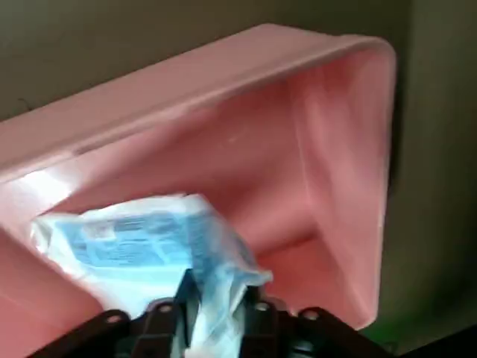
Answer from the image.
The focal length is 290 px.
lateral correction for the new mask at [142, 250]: left
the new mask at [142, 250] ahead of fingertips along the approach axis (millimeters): 37
